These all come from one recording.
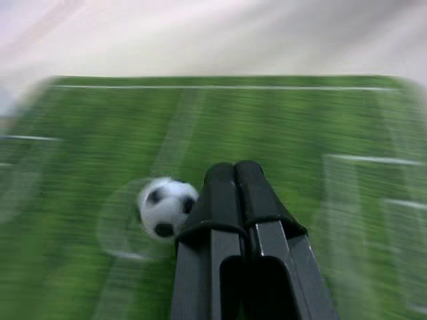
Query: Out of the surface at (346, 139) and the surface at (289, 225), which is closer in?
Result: the surface at (289, 225)
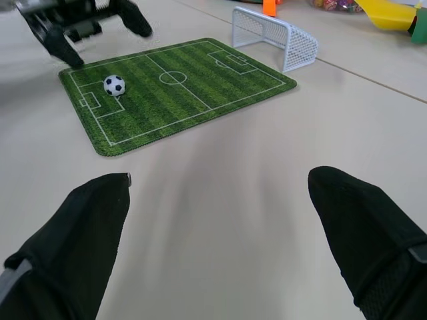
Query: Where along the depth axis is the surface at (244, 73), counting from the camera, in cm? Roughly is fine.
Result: 32 centimeters
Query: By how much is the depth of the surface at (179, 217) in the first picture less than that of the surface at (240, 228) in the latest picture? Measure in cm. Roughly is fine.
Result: 7 centimeters
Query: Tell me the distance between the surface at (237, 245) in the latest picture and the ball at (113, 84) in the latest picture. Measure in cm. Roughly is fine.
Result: 22 centimeters
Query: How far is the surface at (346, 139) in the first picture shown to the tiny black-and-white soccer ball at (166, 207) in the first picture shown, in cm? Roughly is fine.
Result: 8 centimeters
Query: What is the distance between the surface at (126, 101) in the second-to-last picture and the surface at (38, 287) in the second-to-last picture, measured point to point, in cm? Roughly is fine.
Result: 11 centimeters
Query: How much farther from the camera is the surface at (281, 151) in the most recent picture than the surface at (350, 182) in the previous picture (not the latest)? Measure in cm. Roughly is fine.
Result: 11 centimeters
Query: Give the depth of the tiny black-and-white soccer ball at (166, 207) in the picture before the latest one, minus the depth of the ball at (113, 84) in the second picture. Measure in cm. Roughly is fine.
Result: -18 centimeters
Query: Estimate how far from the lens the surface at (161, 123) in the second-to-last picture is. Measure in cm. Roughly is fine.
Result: 14 centimeters
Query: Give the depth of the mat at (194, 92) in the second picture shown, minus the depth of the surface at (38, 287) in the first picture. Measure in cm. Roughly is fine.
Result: 19 centimeters
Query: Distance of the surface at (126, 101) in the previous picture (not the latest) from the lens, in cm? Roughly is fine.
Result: 16 centimeters
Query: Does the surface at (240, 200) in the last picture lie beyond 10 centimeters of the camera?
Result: yes
